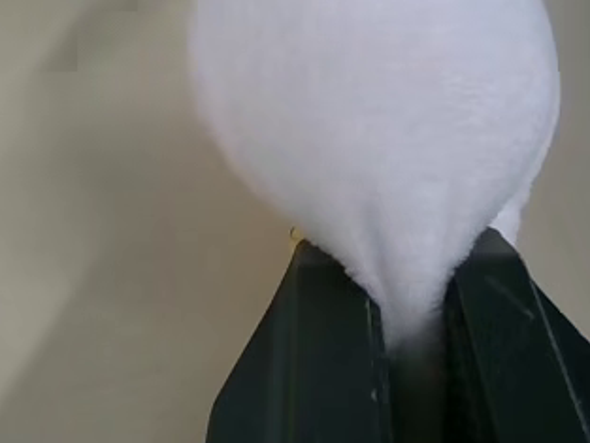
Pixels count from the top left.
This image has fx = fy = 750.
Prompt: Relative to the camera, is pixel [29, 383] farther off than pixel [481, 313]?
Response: yes

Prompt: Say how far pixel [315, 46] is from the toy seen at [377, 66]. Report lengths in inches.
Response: 0.3 inches

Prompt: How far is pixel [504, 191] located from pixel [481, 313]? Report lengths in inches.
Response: 0.7 inches

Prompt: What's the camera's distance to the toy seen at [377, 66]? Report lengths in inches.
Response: 3.0 inches

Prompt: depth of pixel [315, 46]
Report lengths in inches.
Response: 3.1 inches

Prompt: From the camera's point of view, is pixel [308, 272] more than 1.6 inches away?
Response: yes

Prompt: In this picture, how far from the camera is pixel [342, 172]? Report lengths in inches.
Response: 2.9 inches

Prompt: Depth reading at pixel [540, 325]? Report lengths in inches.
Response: 2.6 inches

